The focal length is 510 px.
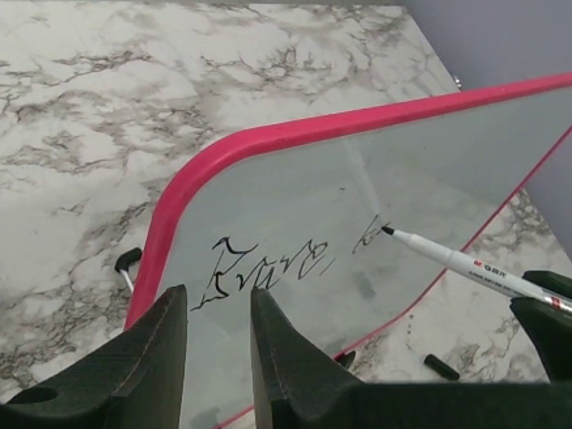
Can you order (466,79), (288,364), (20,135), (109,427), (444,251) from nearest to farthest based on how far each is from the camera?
(109,427)
(288,364)
(444,251)
(20,135)
(466,79)

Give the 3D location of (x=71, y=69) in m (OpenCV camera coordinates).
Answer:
(-0.199, -0.134, 0.463)

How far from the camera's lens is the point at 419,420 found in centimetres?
3.3

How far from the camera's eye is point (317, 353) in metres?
0.10

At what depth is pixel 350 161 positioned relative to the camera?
18.7cm

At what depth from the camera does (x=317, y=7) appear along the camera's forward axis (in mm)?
743

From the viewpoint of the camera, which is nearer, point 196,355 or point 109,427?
point 109,427

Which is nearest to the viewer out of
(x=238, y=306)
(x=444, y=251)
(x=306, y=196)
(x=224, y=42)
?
(x=306, y=196)

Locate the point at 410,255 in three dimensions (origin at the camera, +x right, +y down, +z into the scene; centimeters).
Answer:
(7.9, 2.7, 33.4)

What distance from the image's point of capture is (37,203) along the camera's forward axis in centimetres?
38.6

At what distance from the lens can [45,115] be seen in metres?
0.43

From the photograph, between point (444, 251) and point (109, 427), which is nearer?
point (109, 427)

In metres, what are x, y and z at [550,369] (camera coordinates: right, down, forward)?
(0.126, 0.075, 0.253)

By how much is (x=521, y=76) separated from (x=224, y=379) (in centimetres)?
73.2

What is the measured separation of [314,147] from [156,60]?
1.357 feet

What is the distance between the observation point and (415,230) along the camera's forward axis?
30.7 centimetres

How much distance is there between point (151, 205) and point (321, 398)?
39.1 cm

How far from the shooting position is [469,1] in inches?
33.50

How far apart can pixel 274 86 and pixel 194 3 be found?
136 mm

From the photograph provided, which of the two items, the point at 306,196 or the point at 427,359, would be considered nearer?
the point at 306,196

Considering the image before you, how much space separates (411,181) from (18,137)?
32.3 centimetres

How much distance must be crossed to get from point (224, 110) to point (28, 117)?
201 millimetres

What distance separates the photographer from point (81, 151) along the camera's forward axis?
1.409 ft
